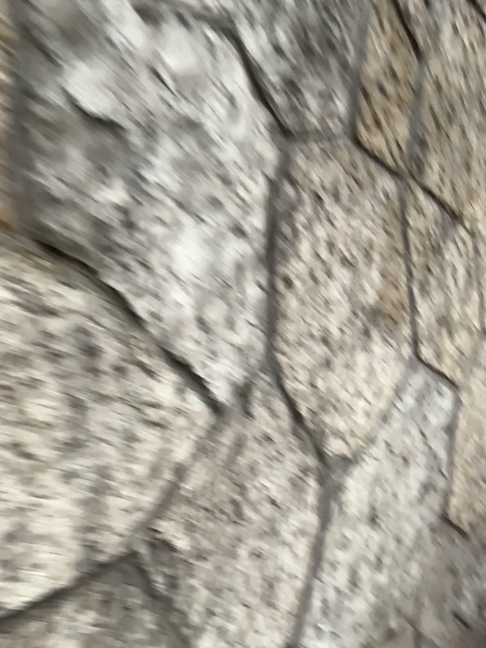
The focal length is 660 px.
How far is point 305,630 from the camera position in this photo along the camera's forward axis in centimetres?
121

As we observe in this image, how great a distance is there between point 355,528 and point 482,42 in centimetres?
113

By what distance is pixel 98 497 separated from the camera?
77 centimetres

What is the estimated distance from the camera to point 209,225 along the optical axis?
34.1 inches

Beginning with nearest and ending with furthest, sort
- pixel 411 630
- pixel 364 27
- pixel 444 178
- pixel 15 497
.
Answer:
pixel 15 497 < pixel 364 27 < pixel 444 178 < pixel 411 630

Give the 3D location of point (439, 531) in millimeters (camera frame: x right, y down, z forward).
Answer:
(479, 508, 1629)

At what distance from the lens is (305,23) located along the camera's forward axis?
98 centimetres

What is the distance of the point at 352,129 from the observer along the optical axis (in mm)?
1119

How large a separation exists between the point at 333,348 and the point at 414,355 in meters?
0.33

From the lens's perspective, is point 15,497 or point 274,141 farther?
point 274,141

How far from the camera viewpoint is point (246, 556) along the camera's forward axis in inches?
40.0

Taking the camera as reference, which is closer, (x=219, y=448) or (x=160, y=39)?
(x=160, y=39)

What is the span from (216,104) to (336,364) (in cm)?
51

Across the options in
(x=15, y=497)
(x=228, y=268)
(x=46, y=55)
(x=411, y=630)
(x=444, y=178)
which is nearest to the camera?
(x=46, y=55)

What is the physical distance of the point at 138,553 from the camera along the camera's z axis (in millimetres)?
836

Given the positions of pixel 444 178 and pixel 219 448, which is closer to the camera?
pixel 219 448

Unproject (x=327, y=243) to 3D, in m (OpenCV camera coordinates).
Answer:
(0.14, -0.13, 1.10)

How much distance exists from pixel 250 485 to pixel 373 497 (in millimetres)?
429

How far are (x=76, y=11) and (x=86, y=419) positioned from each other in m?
0.44

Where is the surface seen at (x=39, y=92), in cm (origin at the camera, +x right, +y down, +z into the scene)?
(-20, -23, 64)

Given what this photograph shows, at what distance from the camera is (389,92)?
121 cm

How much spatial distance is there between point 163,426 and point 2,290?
291mm

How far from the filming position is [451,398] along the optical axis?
5.30 feet
